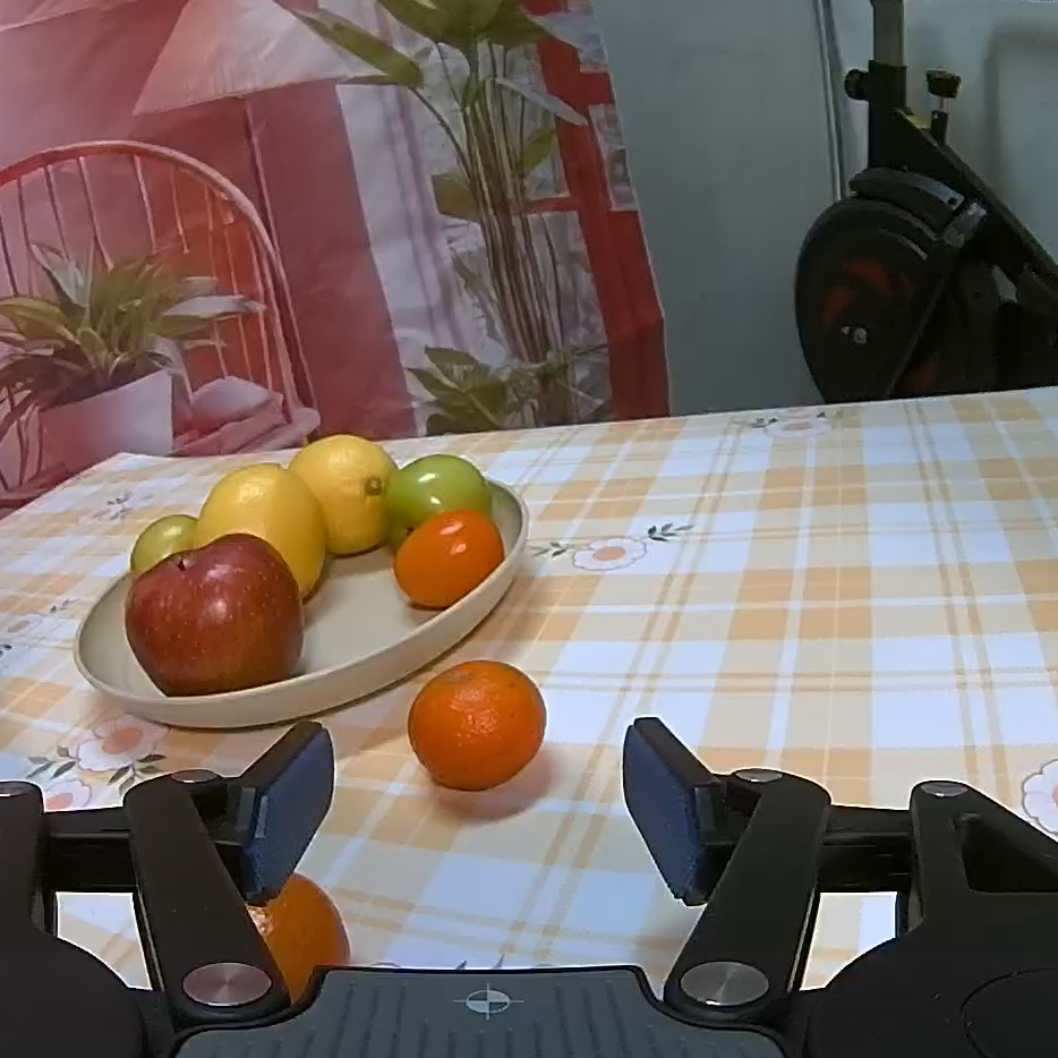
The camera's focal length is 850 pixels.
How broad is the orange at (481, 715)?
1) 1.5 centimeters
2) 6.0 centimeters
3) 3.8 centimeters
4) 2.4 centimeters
3) 3.8 centimeters
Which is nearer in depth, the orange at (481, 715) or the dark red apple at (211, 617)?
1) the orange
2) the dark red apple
1) the orange
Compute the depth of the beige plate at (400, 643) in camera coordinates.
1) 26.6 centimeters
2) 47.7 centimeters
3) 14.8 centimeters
1) 26.6 centimeters
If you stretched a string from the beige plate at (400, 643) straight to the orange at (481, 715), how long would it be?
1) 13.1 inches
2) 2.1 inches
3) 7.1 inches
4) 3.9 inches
2) 2.1 inches
